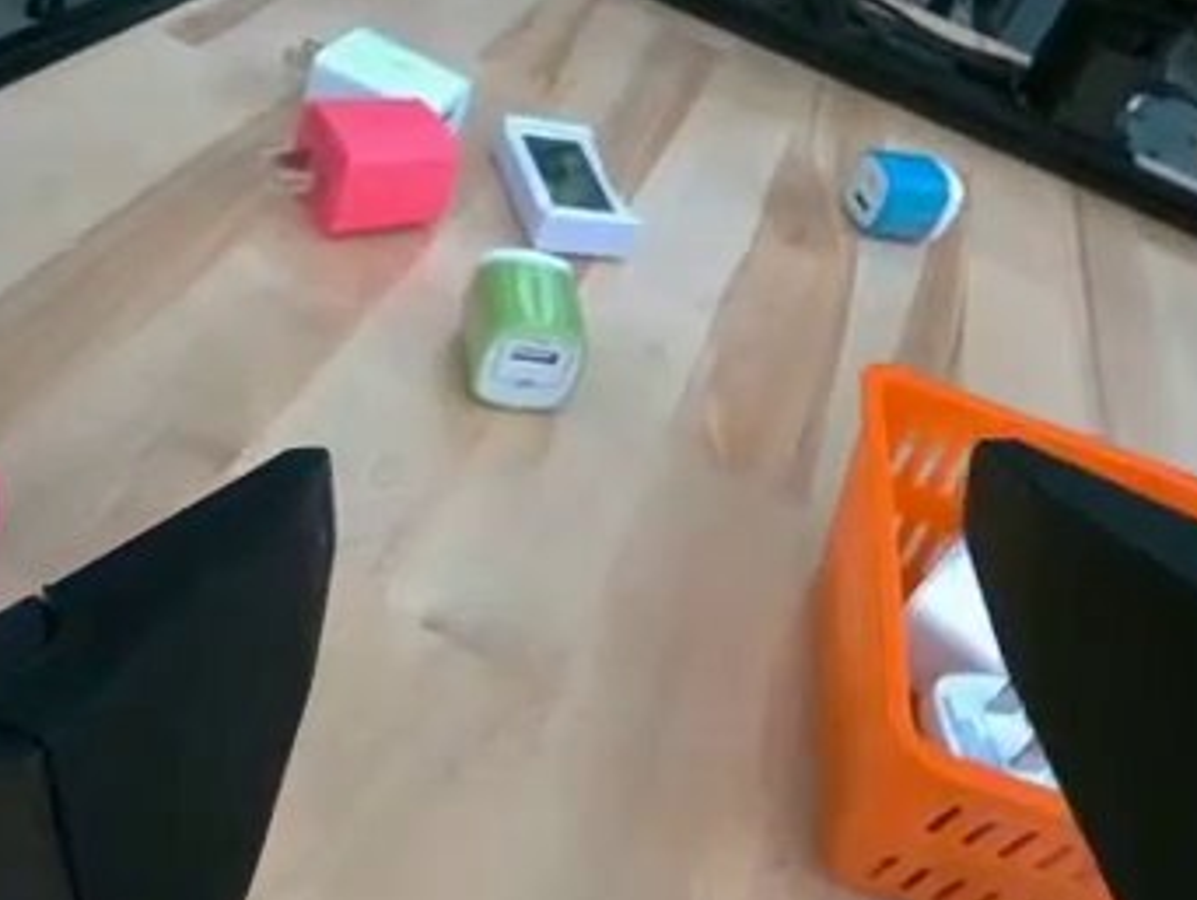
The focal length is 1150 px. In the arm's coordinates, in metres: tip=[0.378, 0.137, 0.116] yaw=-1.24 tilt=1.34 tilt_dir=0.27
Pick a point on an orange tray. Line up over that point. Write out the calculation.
Orange tray: pixel (869, 709)
Going straight down, the gripper lands: below the picture
Error right in the picture ~ 0.071 m
Error up in the picture ~ 0.057 m
Picture right, in the arm's axes = (cos(yaw), sin(yaw)) = (cos(-1.24), sin(-1.24)) = (0.325, -0.946)
Picture up, in the arm's axes = (-sin(yaw), cos(yaw)) = (0.946, 0.325)
Move = error right * picture right + error up * picture up = 0.071 * (0.325, -0.946) + 0.057 * (0.946, 0.325) = (0.077, -0.049) m
Target = tip + move = (0.378, 0.137) + (0.077, -0.049) = (0.455, 0.088) m
Length of the move = sqrt(0.077**2 + (-0.049)**2) = 0.091 m
Lined up to begin with (within 0.02 m)? 0.091 >= 0.02, so no
